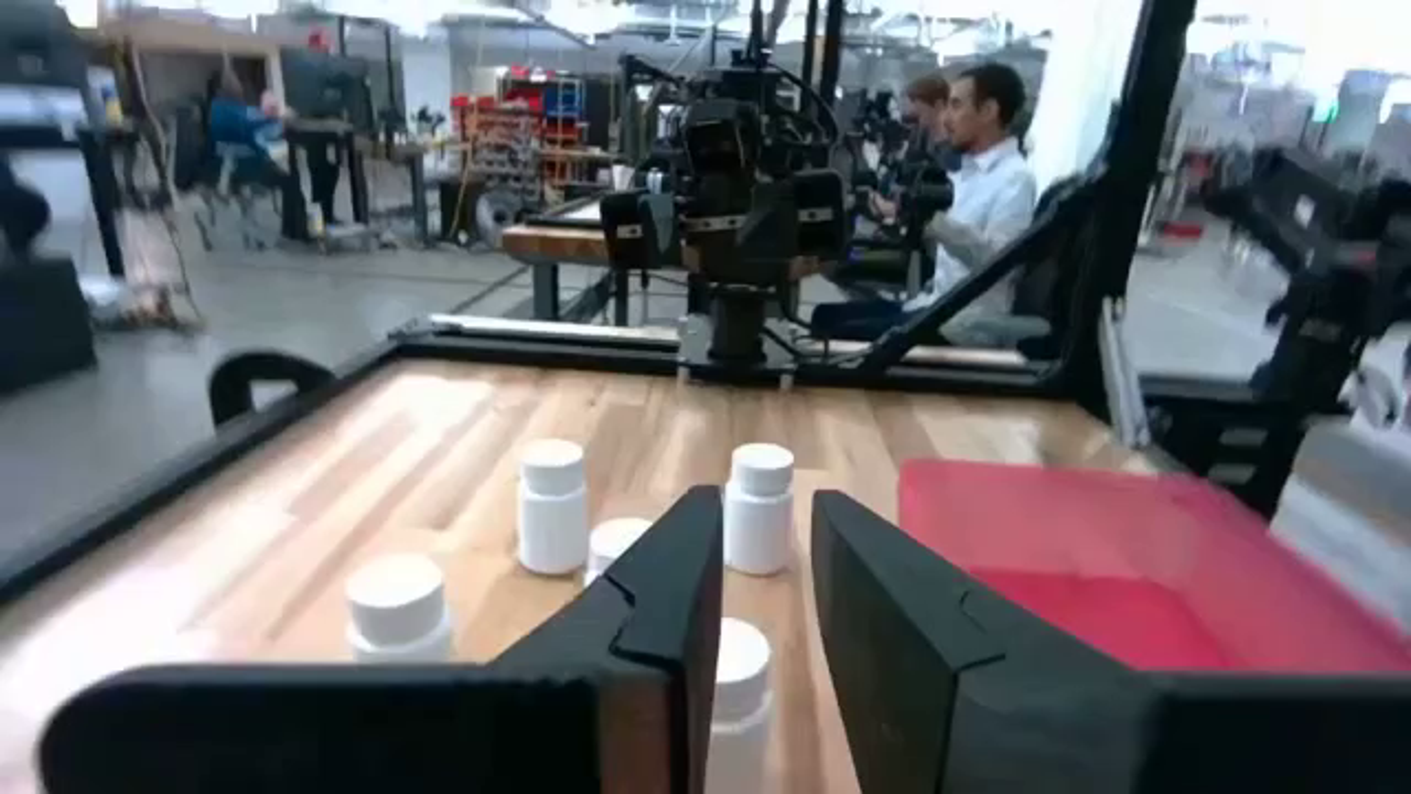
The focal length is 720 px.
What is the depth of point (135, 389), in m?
2.743
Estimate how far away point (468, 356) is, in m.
0.769
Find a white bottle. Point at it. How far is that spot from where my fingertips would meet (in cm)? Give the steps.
Where the fingertips would meet: at (777, 527), depth ≈ 11.0 cm
White bottle: at (552, 464), depth ≈ 39.4 cm
Forward = object depth - fingertip depth = 39.4 - 11.0 = 28.4 cm
Right of the fingertips ≈ -9.7 cm
Down from the fingertips ≈ 1.5 cm
Straight-line distance = √(forward² + right² + down²) = √(28.4² + (-9.7)² + 1.5²) = 30.0 cm
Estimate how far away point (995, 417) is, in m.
0.705
